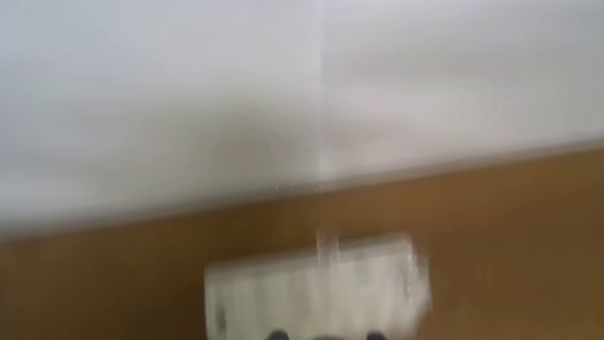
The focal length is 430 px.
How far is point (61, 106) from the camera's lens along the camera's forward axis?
39.6 centimetres

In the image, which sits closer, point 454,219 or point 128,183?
point 454,219

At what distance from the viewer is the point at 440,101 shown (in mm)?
444

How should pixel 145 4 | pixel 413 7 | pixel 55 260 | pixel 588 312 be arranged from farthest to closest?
pixel 55 260
pixel 588 312
pixel 413 7
pixel 145 4

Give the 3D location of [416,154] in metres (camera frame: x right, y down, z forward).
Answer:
(0.139, -0.018, 0.515)

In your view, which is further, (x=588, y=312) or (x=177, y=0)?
(x=588, y=312)

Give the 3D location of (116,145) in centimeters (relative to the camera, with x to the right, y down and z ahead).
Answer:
(-18.5, -2.4, 44.3)

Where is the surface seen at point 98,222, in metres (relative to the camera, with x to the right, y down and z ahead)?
(-0.225, 0.059, 0.488)

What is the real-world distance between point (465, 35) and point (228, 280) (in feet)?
0.958

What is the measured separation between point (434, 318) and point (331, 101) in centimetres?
23.5

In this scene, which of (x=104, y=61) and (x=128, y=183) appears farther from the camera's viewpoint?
(x=128, y=183)

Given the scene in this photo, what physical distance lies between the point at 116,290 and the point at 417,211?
1.078 feet

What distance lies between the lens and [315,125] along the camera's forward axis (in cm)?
45.1

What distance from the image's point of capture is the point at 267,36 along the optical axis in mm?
358

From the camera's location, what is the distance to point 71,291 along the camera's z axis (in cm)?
44.1

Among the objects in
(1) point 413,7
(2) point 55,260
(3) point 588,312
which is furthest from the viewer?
(2) point 55,260

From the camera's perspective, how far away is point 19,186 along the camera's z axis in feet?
1.568

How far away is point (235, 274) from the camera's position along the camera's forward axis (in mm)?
345

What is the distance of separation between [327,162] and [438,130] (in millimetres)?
132

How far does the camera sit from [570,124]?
1.655 ft

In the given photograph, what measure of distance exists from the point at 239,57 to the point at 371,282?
0.216 metres

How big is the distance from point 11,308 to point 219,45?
0.335m

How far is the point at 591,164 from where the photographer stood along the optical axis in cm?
49.9
